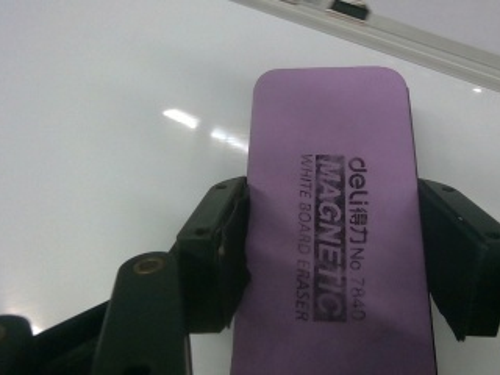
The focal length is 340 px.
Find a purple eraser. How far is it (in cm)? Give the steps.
Location: (332, 319)
Edges: (250, 221), (419, 221)
Size in the image = 419 - 250 = 169 px
True size ~ 4.2 cm
Distance from the camera = focal length * true size / size in the image = 340 * 4.2 / 169 = 8.4 cm
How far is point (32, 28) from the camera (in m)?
0.158
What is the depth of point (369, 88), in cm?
9.4
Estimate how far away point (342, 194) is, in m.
0.085
